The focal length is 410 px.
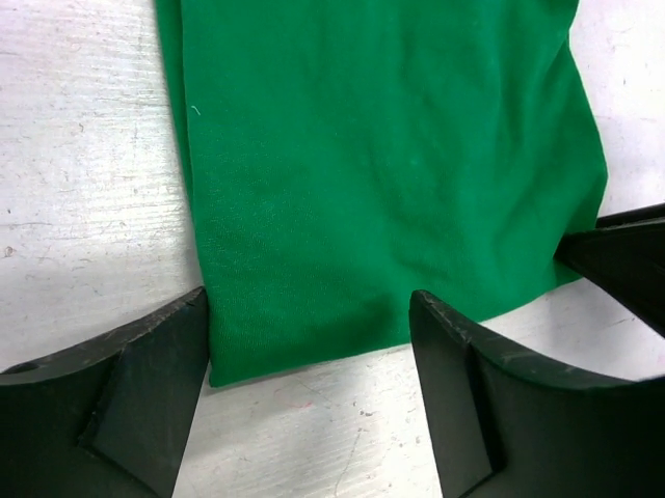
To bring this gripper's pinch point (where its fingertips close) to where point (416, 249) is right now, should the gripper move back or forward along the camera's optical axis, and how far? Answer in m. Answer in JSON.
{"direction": "forward", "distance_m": 0.028}

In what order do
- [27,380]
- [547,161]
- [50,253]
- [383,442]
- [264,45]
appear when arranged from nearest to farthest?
[27,380] < [50,253] < [264,45] < [383,442] < [547,161]

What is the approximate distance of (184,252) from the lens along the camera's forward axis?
0.148 meters

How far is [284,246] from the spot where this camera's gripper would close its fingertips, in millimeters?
22

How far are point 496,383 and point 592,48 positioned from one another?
27.6cm

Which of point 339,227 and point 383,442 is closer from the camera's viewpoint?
point 339,227

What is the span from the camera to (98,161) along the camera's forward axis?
13.6 cm

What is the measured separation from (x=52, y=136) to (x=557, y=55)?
0.789ft

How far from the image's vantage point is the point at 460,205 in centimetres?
18.6

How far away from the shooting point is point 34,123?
0.422 feet

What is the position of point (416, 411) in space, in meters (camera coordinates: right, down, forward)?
(0.044, 0.076, 0.194)

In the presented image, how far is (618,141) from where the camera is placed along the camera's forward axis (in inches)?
10.53

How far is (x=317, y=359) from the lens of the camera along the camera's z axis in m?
0.159

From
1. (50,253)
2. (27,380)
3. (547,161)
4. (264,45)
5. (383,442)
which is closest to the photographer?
(27,380)

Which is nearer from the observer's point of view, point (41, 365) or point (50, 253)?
point (41, 365)

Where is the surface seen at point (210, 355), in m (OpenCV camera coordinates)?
(-0.040, 0.036, 0.142)

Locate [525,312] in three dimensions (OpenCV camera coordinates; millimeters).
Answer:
(112, 34, 227)

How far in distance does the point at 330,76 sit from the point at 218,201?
0.229ft

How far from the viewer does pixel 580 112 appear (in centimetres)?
22.1

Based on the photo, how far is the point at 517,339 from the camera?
8.83 inches

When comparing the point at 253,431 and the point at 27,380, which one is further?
the point at 253,431

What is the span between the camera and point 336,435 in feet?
0.574

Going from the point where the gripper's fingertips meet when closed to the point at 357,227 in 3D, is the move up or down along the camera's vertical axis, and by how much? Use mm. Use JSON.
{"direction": "up", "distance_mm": 27}

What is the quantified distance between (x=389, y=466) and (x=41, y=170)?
7.20 inches

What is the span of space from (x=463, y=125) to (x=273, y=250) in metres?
0.108

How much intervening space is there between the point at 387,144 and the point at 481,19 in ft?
0.268

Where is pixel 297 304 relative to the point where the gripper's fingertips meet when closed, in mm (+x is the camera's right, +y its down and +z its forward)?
(-5, 3, 4)
